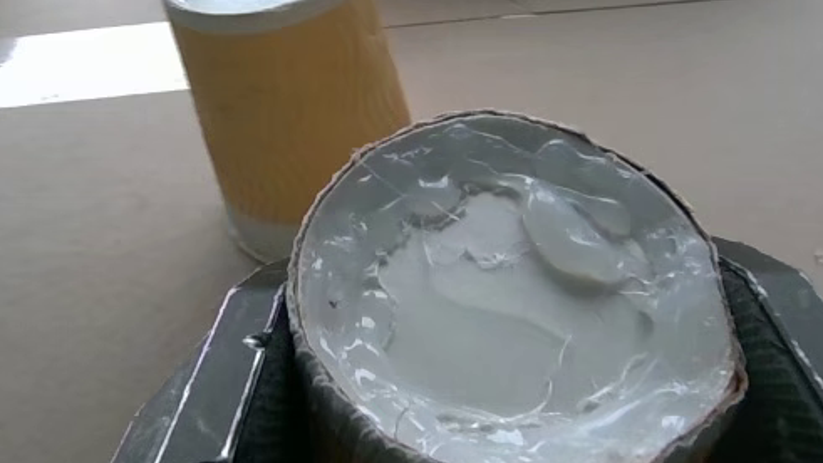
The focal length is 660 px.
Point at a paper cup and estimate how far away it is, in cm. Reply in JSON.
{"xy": [269, 4], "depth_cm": 16.8}
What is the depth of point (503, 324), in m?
0.076
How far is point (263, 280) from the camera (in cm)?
8.2
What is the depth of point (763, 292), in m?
0.073
